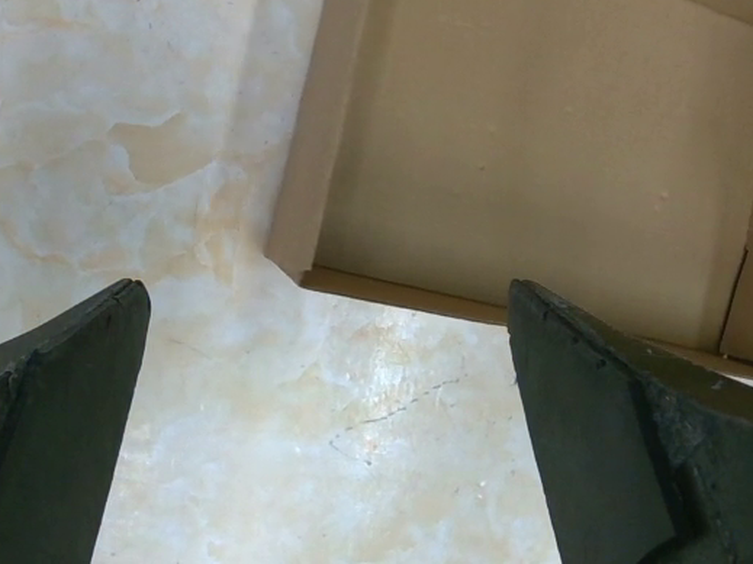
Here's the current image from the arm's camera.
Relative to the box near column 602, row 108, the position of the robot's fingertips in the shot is lower.
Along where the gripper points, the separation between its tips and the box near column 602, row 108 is 16.3cm.
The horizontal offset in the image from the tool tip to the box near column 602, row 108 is 14.0cm right.
